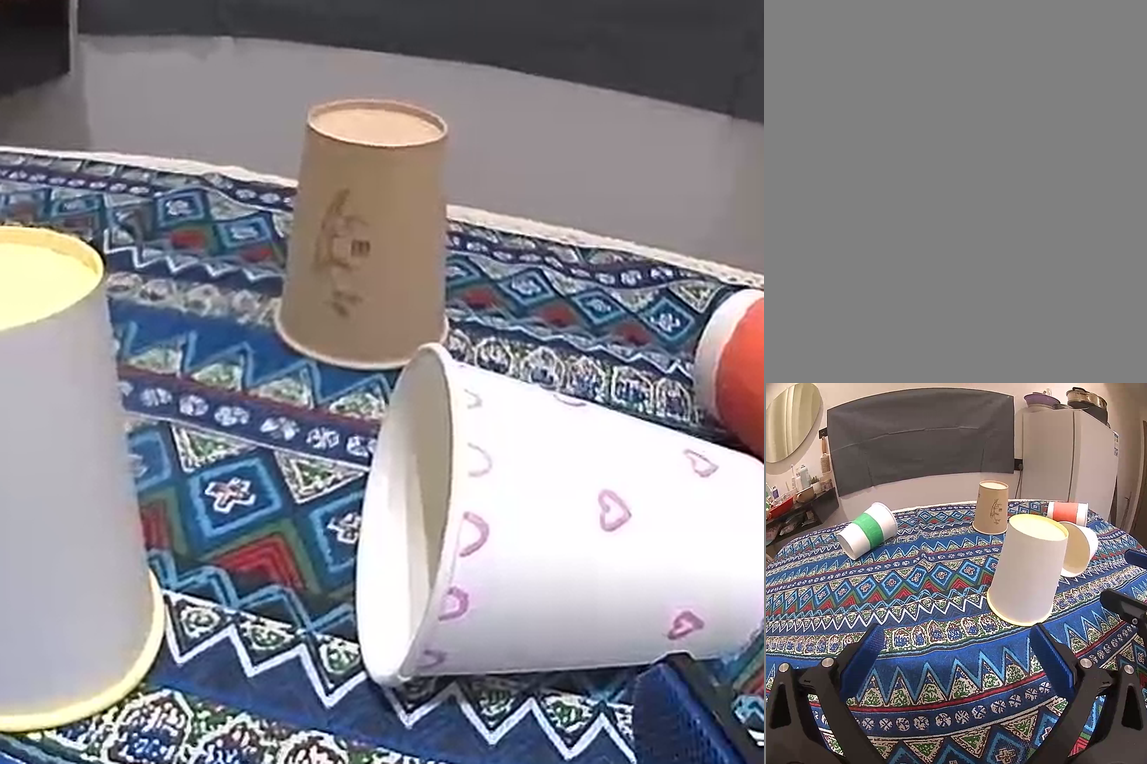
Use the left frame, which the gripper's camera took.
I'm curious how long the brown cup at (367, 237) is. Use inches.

about 4.0 in

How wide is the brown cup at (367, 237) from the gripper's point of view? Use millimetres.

about 57 mm

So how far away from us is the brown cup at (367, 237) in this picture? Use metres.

about 0.296 m

